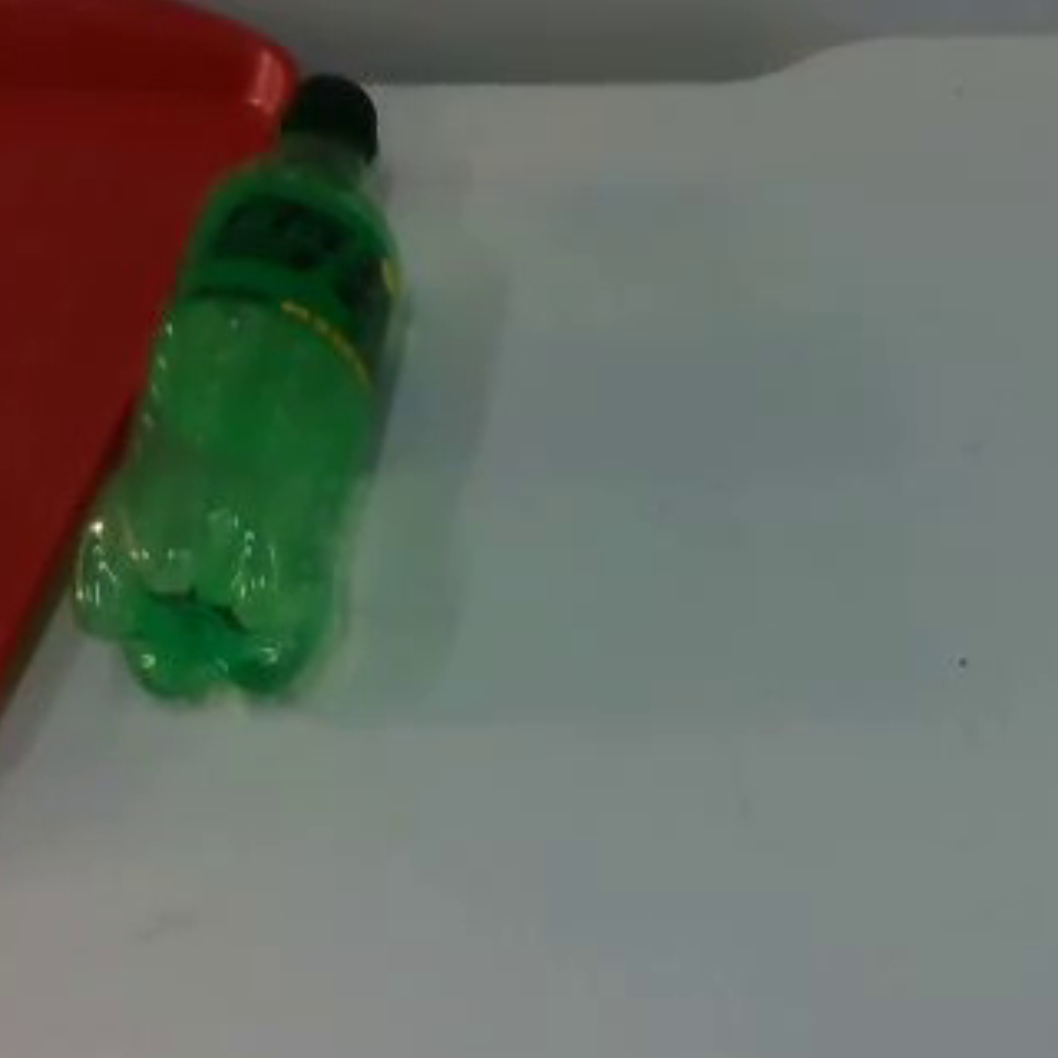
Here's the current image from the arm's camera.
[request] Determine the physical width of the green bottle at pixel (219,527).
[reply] About 0.062 m
